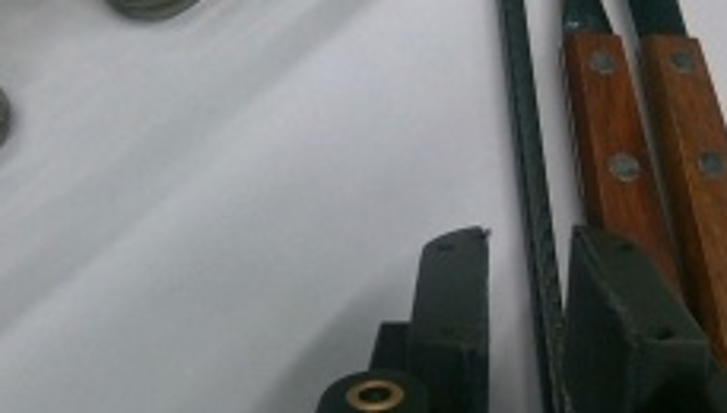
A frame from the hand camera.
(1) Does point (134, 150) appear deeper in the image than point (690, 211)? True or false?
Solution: true
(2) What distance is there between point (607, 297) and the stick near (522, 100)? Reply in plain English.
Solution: The direct distance between point (607, 297) and the stick near (522, 100) works out to 7.7 centimeters.
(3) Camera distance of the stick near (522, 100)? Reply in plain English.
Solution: In this image, the depth of the stick near (522, 100) is roughly 14.7 centimeters.
